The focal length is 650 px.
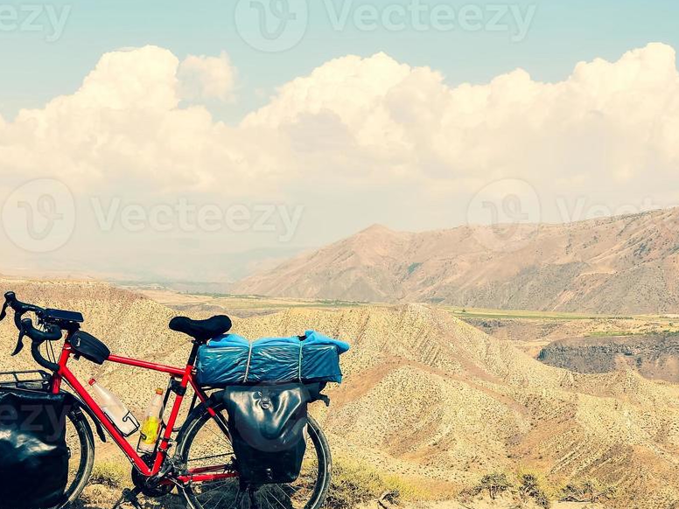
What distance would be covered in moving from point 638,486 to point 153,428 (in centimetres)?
1649

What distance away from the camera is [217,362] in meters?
6.28

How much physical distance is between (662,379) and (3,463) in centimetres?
8578

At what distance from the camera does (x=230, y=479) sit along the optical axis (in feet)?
22.4

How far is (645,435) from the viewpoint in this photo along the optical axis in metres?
26.4

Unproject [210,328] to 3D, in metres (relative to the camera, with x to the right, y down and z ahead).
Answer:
(-1.27, 0.73, 6.43)

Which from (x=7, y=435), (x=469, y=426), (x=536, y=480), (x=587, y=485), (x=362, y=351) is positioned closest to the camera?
(x=7, y=435)

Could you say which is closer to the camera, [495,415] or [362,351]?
[495,415]

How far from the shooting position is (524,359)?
161 feet

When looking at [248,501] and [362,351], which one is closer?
[248,501]

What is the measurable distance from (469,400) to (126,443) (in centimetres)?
2307

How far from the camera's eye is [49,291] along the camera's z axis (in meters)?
42.0

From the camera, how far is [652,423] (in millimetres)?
31041

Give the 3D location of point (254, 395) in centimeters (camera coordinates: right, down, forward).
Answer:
(-82, 136, 628)

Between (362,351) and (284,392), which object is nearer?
(284,392)

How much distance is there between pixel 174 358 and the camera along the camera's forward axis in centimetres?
3499

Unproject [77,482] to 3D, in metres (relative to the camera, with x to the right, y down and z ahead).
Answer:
(-2.61, 2.27, 6.52)

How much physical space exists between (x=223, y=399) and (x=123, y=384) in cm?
2415

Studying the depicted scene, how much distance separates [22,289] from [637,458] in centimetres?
3514

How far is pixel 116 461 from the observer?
10113 millimetres

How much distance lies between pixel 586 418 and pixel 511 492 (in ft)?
57.4

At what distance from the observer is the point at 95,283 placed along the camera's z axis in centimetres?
4841

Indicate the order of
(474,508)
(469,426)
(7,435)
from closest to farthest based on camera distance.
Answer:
1. (7,435)
2. (474,508)
3. (469,426)
